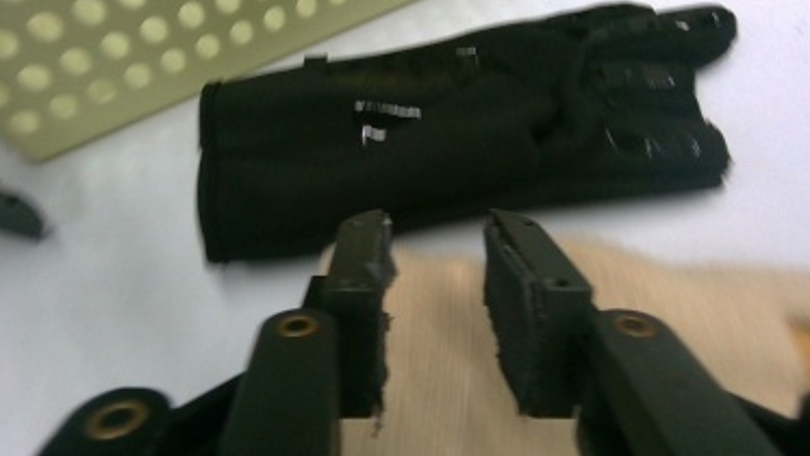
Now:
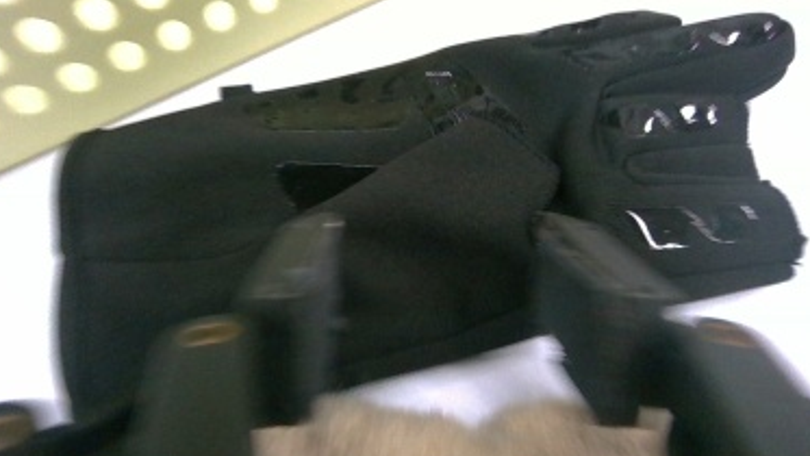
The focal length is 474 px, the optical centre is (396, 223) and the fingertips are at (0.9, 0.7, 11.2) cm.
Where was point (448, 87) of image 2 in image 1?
[472, 58]
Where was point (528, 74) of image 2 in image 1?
[533, 48]
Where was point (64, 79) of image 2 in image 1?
[197, 48]
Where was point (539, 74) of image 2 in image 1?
[541, 48]
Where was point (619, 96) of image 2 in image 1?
[602, 59]
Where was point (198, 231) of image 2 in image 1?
[291, 146]
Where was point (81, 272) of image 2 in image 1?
[215, 161]
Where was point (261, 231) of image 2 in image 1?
[335, 148]
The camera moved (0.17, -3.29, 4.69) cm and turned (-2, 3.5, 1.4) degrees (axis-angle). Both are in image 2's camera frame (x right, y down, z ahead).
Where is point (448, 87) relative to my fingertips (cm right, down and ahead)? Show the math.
In image 1: (472, 58)
Lens distortion: small
With the camera's turn undone = (472, 58) rotated by (2, -3.5, -1.4) degrees = (439, 39)
Shift in y = 39 − 87 = -48 px
Pixels from centre = 39 − 223 = -184 px
Depth = (focal length × move down − pixels from centre × move ahead) / shift = (474 × (-3.29) − (-184) × 4.69) / (-48) = (-1559.46 − (-862.96)) / (-48) = -696.5 / (-48) = 14.5 cm
Right of the camera = (x − centre x) × depth / focal length = (448 − 396) × 14.5 / 474 = 1.6 cm
Down from the camera = (y − centre y) × depth / focal length = (87 − 223) × 14.5 / 474 = -4.2 cm
From the fingertips = (right, down, depth) − fingertips = (1.6, -4.2, 14.5) − (0.9, 0.7, 11.2) = (0.7, -4.9, 3.3) cm
If I closed now, would that point be between the fingertips? no
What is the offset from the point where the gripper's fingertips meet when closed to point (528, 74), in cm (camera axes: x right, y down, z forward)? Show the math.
In image 1: (533, 48)
Lens distortion: small
With the camera's turn undone = (533, 48) rotated by (2, -3.5, -1.4) degrees = (499, 29)
Shift in y = 29 − 74 = -45 px
Pixels from centre = 29 − 223 = -194 px
Depth = (focal length × move down − pixels from centre × move ahead) / shift = (474 × (-3.29) − (-194) × 4.69) / (-45) = (-1559.46 − (-909.86)) / (-45) = -649.6 / (-45) = 14.4 cm
Right of the camera = (x − centre x) × depth / focal length = (528 − 396) × 14.4 / 474 = 4.0 cm
Down from the camera = (y − centre y) × depth / focal length = (74 − 223) × 14.4 / 474 = -4.5 cm
From the fingertips = (right, down, depth) − fingertips = (4.0, -4.5, 14.4) − (0.9, 0.7, 11.2) = (3.1, -5.2, 3.2) cm
If I closed now, would that point be between the fingertips? no
